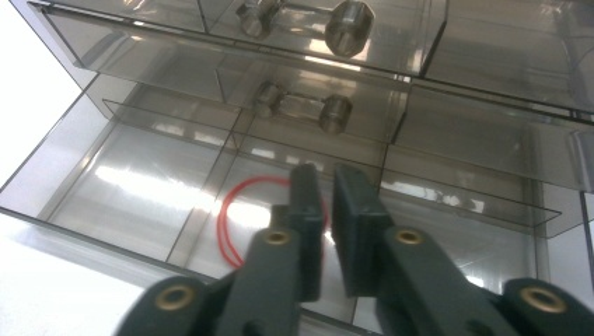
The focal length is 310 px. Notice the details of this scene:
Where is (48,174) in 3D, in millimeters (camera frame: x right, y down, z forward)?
(-130, 3, 159)

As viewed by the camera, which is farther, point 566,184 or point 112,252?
point 112,252

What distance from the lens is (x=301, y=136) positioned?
168 mm

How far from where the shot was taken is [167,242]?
140 millimetres

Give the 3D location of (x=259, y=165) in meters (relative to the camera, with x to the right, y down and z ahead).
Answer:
(-0.019, -0.001, 0.161)

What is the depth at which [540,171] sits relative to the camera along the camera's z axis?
0.112 meters

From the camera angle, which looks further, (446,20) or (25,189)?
(25,189)

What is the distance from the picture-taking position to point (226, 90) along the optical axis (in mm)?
123

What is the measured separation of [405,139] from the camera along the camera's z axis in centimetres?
11.6

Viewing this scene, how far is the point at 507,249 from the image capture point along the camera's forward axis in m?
0.140

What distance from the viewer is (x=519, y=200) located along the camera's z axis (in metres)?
0.140

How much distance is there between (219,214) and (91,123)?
9.9 centimetres

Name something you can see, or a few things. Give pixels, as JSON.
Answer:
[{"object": "red rubber band", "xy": [231, 210]}]

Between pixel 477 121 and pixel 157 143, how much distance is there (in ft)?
0.500

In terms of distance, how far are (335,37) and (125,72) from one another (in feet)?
0.334

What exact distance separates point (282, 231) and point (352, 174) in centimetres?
3.2

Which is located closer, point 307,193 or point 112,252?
point 307,193

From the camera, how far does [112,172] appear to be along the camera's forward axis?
0.520 ft
